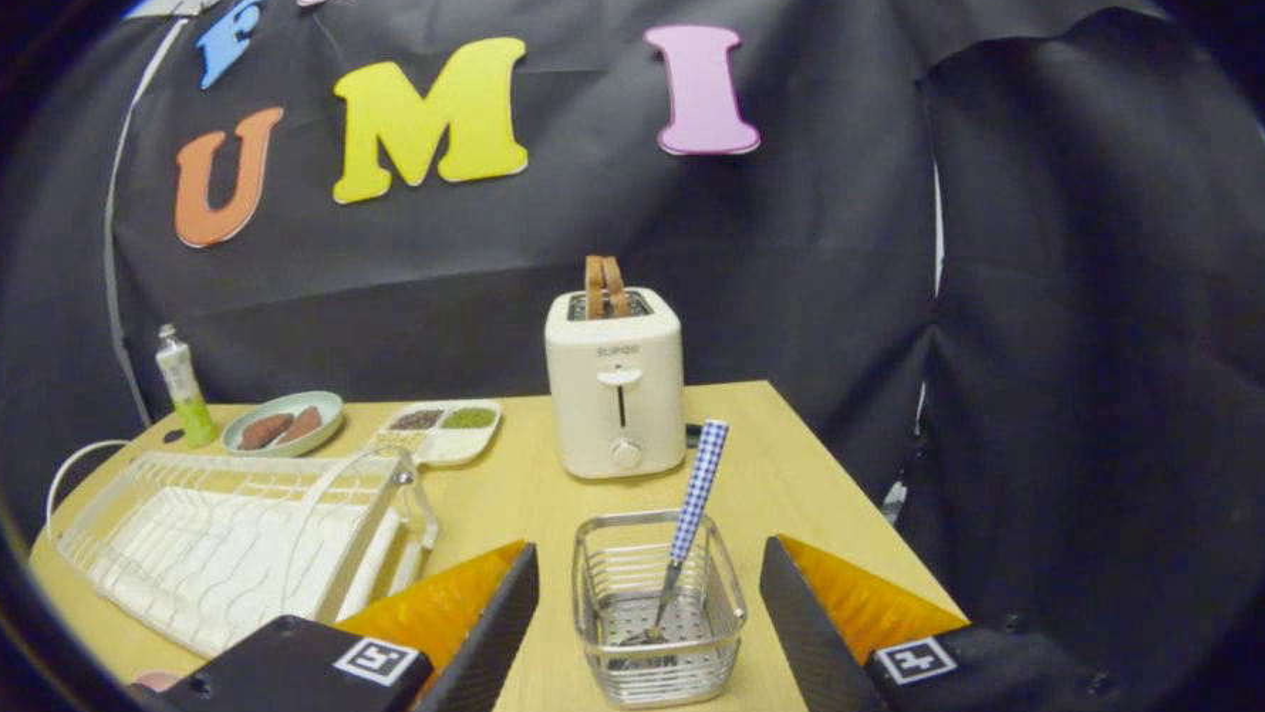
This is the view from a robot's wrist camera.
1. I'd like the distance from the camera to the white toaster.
37.2 cm
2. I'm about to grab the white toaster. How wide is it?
11.4 cm
